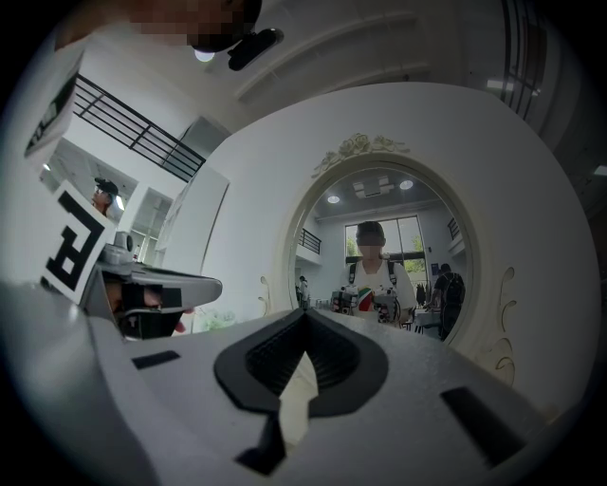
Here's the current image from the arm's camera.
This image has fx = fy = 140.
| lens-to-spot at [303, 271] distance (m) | 0.400 |
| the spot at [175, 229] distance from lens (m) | 0.678 |
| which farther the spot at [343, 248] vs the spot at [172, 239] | spot at [172, 239] |
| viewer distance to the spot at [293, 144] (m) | 0.649 |
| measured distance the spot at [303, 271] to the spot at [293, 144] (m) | 0.629 |
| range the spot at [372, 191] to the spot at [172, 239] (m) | 1.022 |
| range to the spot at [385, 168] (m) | 0.368 |
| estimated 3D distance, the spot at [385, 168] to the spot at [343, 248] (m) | 0.272 |
